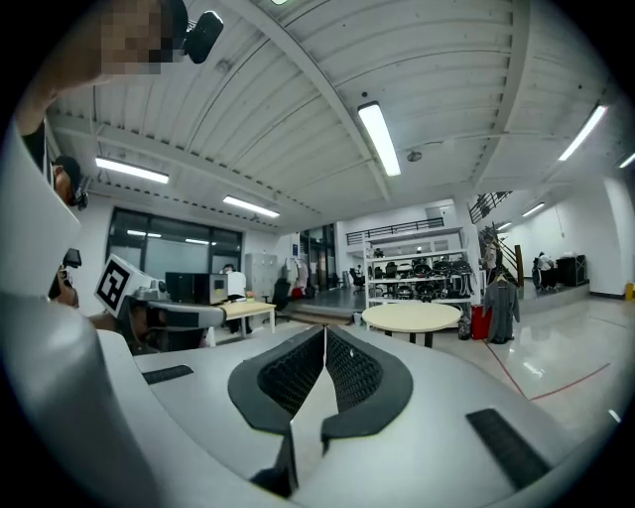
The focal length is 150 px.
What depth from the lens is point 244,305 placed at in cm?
202.8

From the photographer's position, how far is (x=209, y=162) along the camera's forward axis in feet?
5.63

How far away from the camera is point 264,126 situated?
1.37 metres

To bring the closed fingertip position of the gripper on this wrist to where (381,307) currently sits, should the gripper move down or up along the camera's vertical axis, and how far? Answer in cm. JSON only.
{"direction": "down", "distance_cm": 61.6}

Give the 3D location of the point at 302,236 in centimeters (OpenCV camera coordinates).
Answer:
(-93.1, -71.8, 644.9)

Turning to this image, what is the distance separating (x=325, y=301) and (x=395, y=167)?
4.26 m

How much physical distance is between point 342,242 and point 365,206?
4.33 metres

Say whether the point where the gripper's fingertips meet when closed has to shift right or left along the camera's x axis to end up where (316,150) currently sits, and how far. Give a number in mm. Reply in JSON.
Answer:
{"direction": "left", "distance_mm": 97}

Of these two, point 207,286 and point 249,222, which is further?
point 249,222

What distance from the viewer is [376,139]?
1.28 m

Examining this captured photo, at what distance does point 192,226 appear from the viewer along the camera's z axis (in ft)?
10.70

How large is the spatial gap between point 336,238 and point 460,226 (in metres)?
5.73

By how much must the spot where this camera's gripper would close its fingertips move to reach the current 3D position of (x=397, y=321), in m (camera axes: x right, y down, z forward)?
(0.631, 0.530, 1.020)

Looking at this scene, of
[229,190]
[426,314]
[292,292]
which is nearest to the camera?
[426,314]

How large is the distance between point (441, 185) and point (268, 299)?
5.06 m

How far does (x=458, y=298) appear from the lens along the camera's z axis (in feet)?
6.22

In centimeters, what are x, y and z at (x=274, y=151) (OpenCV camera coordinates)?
(-68.3, -141.7, 179.1)

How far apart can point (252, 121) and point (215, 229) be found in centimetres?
341.3

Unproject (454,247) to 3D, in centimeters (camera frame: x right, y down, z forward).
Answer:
(598.7, -25.3, 552.7)

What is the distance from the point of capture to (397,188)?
2808mm

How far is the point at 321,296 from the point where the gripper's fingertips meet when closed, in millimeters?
5927

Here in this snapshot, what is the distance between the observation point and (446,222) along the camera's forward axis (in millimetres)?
6144

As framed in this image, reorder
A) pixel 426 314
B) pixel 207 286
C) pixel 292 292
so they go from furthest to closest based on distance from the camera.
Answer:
1. pixel 292 292
2. pixel 207 286
3. pixel 426 314

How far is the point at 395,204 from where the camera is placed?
10.183 ft

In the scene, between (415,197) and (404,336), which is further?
(415,197)

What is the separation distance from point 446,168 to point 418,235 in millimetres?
1367

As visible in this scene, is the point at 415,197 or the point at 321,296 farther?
the point at 321,296
